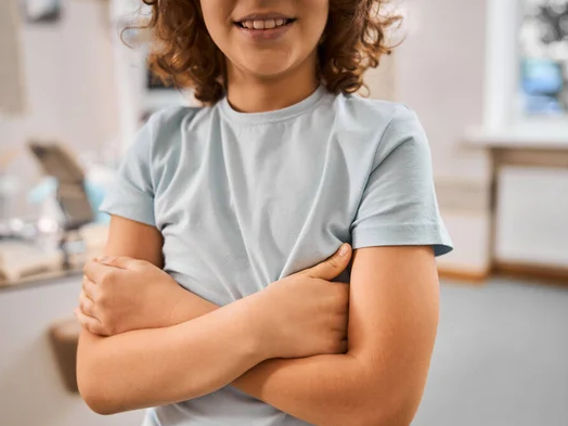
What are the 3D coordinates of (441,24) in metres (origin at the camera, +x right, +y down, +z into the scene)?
(0.94, -1.12, 3.52)

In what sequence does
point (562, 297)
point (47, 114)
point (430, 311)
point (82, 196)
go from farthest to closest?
point (47, 114) → point (562, 297) → point (82, 196) → point (430, 311)

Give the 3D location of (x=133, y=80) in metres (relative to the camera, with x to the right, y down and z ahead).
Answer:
(-1.25, -1.10, 4.92)

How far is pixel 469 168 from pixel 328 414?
323 cm

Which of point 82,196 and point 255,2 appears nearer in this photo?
point 255,2

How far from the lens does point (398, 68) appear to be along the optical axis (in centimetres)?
372

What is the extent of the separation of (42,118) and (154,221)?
4.17 metres

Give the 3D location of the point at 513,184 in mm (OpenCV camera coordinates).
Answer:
(1341, -165, 3455)

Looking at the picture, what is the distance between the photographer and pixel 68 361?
1.37 m

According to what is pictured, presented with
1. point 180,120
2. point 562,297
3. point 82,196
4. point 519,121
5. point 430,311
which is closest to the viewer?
point 430,311

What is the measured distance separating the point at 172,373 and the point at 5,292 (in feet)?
3.98

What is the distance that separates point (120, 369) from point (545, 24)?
382cm

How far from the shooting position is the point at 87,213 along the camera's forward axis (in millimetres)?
2128

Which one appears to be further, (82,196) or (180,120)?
(82,196)

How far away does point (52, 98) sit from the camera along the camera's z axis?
4516mm

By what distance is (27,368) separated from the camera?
1.34 meters

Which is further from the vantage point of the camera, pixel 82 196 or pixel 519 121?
pixel 519 121

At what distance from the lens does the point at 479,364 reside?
2394mm

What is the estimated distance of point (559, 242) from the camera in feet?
11.1

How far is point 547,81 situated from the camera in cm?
379

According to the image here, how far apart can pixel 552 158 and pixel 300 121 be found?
10.2 feet

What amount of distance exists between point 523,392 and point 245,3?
2010 mm

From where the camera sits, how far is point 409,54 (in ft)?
12.0
